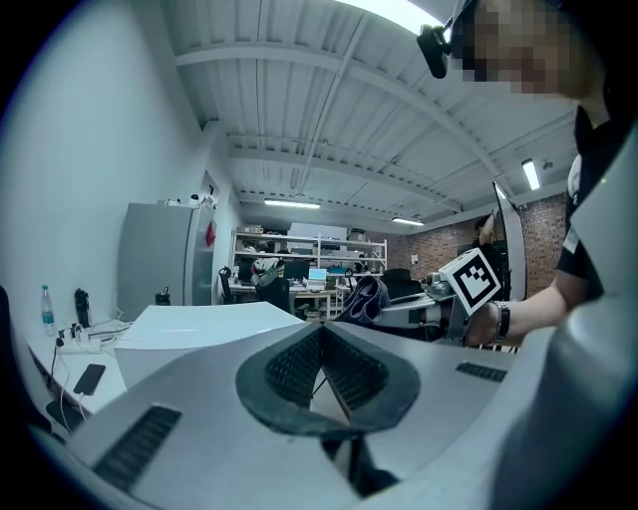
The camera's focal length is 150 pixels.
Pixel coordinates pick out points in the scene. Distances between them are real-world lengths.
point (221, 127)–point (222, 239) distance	6.1 feet
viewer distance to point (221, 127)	4.6 feet
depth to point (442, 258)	12.3 feet
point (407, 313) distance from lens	0.6 feet
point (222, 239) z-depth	8.3 feet
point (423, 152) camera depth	5.9 feet
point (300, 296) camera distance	7.9 feet
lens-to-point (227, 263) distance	9.6 feet
